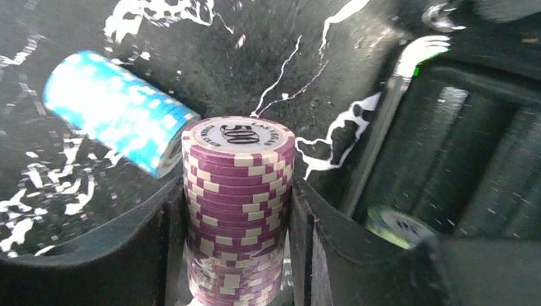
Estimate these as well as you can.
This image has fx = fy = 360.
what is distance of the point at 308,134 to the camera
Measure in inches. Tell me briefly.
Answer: Along the camera's viewing axis, the point at 308,134 is 7.7in out.
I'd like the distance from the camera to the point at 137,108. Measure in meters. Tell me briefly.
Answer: The point at 137,108 is at a depth of 0.171m.
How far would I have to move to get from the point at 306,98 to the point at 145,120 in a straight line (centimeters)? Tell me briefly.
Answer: The real-world distance between the point at 306,98 and the point at 145,120 is approximately 8.3cm.
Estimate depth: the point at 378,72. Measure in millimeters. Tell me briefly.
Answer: From where the picture was taken, the point at 378,72 is about 181mm away.
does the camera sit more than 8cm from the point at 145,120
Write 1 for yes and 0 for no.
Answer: 1
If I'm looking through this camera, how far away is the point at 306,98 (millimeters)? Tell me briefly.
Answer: In this image, the depth of the point at 306,98 is roughly 191mm.
